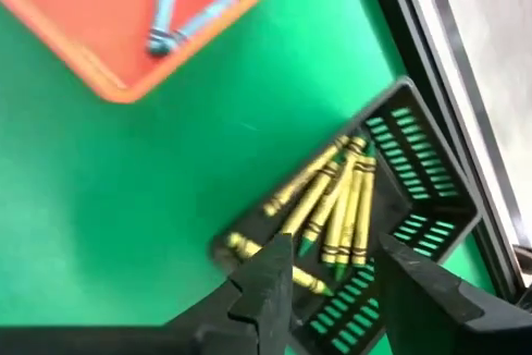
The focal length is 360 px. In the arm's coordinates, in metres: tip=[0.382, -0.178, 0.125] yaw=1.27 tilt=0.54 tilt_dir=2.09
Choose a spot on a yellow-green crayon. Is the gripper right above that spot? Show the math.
Yellow-green crayon: at (281, 197)
Spot straight below the gripper: (250, 228)
Error right in the image ≈ 0.011 m
Error up in the image ≈ 0.019 m
Image right, in the arm's axes = (cos(yaw), sin(yaw)) = (cos(1.27), sin(1.27)) = (0.296, 0.955)
Image up, in the arm's axes = (-sin(yaw), cos(yaw)) = (-0.955, 0.296)
Move = error right × image right + error up × image up = 0.011 × (0.296, 0.955) + 0.019 × (-0.955, 0.296) = (-0.015, 0.016) m
Goal = tip + move = (0.382, -0.178) + (-0.015, 0.016) = (0.367, -0.162) m
Length of the move = √((-0.015)² + 0.016²) = 0.022 m
Lined up (within 0.02 m)? 0.022 ≥ 0.02, so no
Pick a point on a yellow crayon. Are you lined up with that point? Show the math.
Yellow crayon: at (326, 174)
Spot straight below the gripper: (250, 228)
Error right in the image ≈ 0.051 m
Error up in the image ≈ 0.036 m
Image right, in the arm's axes = (cos(yaw), sin(yaw)) = (cos(1.27), sin(1.27)) = (0.296, 0.955)
Image up, in the arm's axes = (-sin(yaw), cos(yaw)) = (-0.955, 0.296)
Move = error right × image right + error up × image up = 0.051 × (0.296, 0.955) + 0.036 × (-0.955, 0.296) = (-0.019, 0.059) m
Goal = tip + move = (0.382, -0.178) + (-0.019, 0.059) = (0.363, -0.119) m
Length of the move = √((-0.019)² + 0.059²) = 0.062 m
Lined up (within 0.02 m)? 0.062 ≥ 0.02, so no
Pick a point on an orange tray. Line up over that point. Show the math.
Orange tray: at (95, 31)
Spot straight below the gripper: (250, 228)
Error right in the image ≈ -0.087 m
Error up in the image ≈ 0.107 m
Image right, in the arm's axes = (cos(yaw), sin(yaw)) = (cos(1.27), sin(1.27)) = (0.296, 0.955)
Image up, in the arm's axes = (-sin(yaw), cos(yaw)) = (-0.955, 0.296)
Move = error right × image right + error up × image up = -0.087 × (0.296, 0.955) + 0.107 × (-0.955, 0.296) = (-0.128, -0.051) m
Goal = tip + move = (0.382, -0.178) + (-0.128, -0.051) = (0.254, -0.229) m
Length of the move = √((-0.128)² + (-0.051)²) = 0.138 m
Lined up already (within 0.02 m)? 0.138 ≥ 0.02, so no
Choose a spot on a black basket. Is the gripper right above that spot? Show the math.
Black basket: at (423, 203)
Spot straight below the gripper: (250, 228)
Error right in the image ≈ 0.132 m
Error up in the image ≈ 0.017 m
Image right, in the arm's axes = (cos(yaw), sin(yaw)) = (cos(1.27), sin(1.27)) = (0.296, 0.955)
Image up, in the arm's axes = (-sin(yaw), cos(yaw)) = (-0.955, 0.296)
Move = error right × image right + error up × image up = 0.132 × (0.296, 0.955) + 0.017 × (-0.955, 0.296) = (0.023, 0.131) m
Goal = tip + move = (0.382, -0.178) + (0.023, 0.131) = (0.405, -0.047) m
Length of the move = √(0.023² + 0.131²) = 0.133 m
Lined up (within 0.02 m)? 0.133 ≥ 0.02, so no
